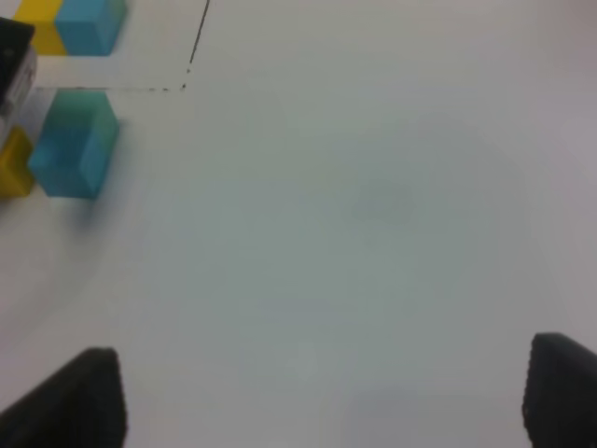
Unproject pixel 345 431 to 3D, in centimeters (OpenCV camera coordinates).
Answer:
(2.6, 12.1, 33.4)

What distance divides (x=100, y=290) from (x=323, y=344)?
0.516 ft

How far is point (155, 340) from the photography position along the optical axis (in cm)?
36.9

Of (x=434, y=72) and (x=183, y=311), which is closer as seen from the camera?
(x=183, y=311)

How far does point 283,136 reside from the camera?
0.472 m

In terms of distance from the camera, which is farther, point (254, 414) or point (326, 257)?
point (326, 257)

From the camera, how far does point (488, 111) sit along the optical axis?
0.483 meters

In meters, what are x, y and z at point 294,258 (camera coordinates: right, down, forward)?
(-0.004, 0.024, 0.403)

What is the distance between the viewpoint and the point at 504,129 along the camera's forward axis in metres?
0.471

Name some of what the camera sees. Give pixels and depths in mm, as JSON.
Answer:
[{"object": "template", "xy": [82, 21], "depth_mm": 509}, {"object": "cubes", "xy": [74, 150], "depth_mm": 423}]

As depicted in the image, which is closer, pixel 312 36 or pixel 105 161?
pixel 105 161

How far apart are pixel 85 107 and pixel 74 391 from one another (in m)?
0.394

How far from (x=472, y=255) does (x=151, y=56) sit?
34.3cm

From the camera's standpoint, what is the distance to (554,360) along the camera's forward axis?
0.349 ft

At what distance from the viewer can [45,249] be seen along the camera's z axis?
1.351 feet

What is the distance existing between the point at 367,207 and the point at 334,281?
0.226ft

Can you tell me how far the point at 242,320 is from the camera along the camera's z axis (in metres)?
0.376

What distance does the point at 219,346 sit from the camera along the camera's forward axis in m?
0.366
